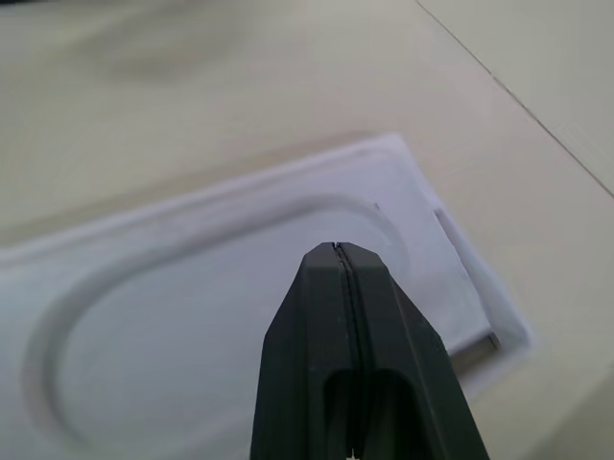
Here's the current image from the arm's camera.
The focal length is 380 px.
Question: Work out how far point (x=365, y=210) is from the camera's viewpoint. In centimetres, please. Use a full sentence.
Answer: In this image, the depth of point (x=365, y=210) is roughly 14.5cm.

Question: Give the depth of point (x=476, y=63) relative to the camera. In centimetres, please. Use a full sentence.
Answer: Seen from the camera, point (x=476, y=63) lies at a depth of 23.2cm.

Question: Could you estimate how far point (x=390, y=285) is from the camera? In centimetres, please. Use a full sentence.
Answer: Point (x=390, y=285) is at a depth of 7.1cm.

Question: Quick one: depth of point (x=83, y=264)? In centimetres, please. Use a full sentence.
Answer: The scene depth at point (x=83, y=264) is 11.8cm.

